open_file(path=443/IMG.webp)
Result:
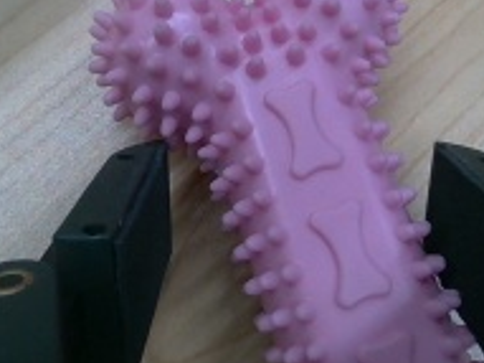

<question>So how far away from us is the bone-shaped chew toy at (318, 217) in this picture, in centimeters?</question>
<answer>7.3 cm</answer>
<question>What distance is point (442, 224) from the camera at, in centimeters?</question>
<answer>8.8 cm</answer>
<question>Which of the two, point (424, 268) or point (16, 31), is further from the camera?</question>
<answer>Point (16, 31)</answer>
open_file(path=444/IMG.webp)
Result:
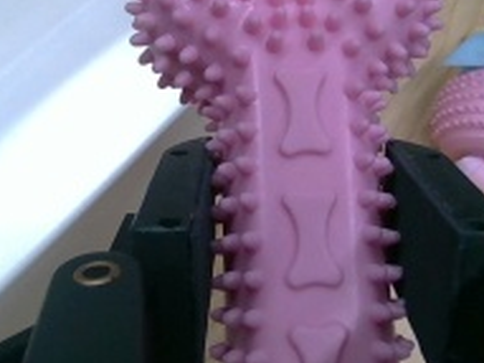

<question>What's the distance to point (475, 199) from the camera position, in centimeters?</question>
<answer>8.0 cm</answer>
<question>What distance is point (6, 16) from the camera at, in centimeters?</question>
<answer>31.6 cm</answer>
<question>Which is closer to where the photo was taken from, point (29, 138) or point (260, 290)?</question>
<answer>Point (260, 290)</answer>
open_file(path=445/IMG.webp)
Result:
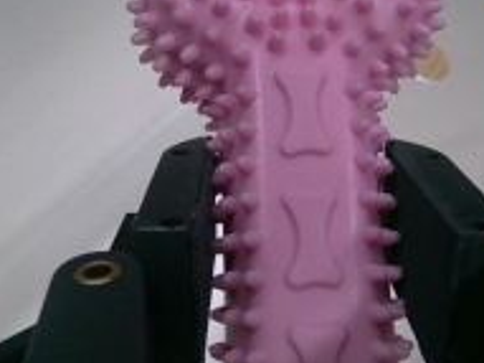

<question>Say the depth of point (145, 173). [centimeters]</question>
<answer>30.5 cm</answer>
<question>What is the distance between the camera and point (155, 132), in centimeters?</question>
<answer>31.1 cm</answer>
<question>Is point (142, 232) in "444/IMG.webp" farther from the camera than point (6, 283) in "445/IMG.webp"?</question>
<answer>No</answer>
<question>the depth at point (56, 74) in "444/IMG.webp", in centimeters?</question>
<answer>33.6 cm</answer>
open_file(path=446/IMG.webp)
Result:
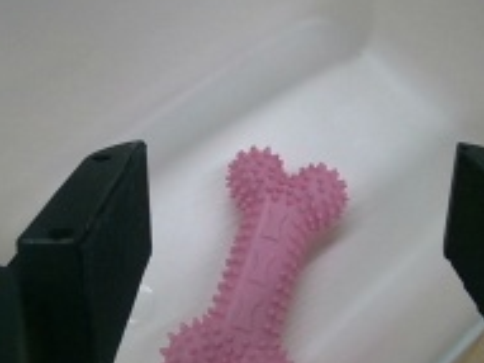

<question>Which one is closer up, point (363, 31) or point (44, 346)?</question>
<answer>Point (44, 346)</answer>
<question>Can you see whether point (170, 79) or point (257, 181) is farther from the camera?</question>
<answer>Point (170, 79)</answer>
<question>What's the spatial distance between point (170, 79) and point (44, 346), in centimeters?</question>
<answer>23.0 cm</answer>
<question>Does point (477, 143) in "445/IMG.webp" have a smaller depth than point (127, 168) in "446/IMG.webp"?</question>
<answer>No</answer>
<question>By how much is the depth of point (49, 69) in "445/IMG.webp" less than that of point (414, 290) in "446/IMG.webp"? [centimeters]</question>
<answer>3.5 cm</answer>
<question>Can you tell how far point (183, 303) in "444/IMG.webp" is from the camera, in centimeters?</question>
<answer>7.6 cm</answer>
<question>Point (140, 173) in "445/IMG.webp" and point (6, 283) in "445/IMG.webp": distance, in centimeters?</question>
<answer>8.7 cm</answer>
